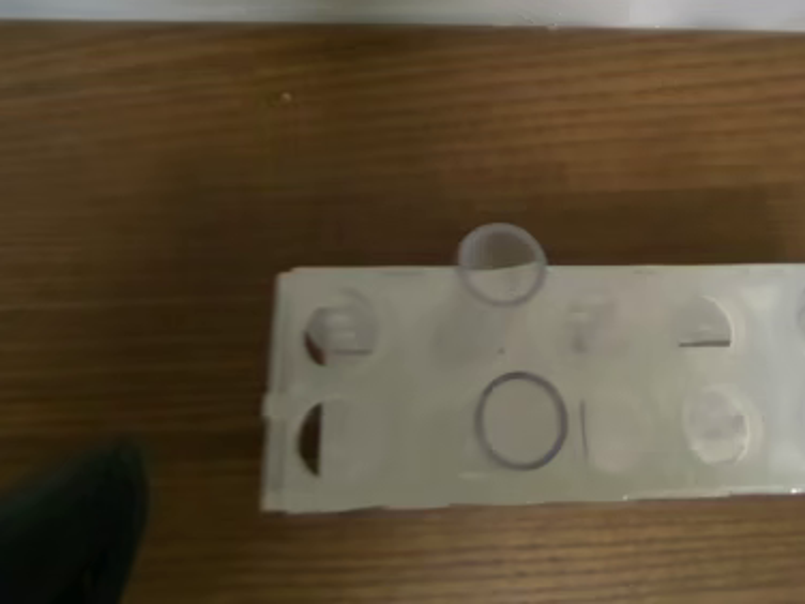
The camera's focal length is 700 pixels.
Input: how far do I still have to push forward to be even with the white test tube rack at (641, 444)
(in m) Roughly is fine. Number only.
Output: 0.05
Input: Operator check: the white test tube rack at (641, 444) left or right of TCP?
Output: right
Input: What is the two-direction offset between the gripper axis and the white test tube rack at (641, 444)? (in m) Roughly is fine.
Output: 0.03 right, 0.04 down
